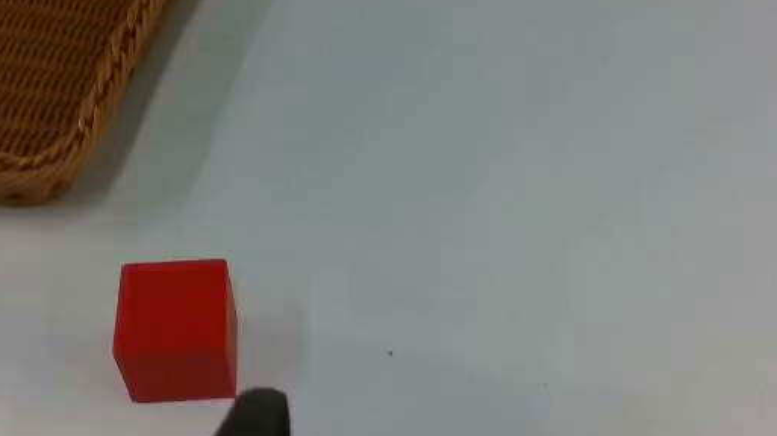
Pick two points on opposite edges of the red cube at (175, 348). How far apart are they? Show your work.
Real size ≈ 6.5 cm
Opposite edges: (171, 263), (179, 400)
Size in the image = sqrt((179 - 171)^2 + (400 - 263)^2) = 137 px
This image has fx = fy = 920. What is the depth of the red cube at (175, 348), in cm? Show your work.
Depth = focal length * real size / size in the image = 920 * 6.5 / 137 = 43.6 cm
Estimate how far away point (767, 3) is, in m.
0.617
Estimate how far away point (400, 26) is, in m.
0.610
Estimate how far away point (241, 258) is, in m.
0.489
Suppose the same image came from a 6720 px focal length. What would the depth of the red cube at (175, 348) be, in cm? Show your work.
Depth = focal length * real size / size in the image = 6720 * 6.5 / 137 = 318.8 cm
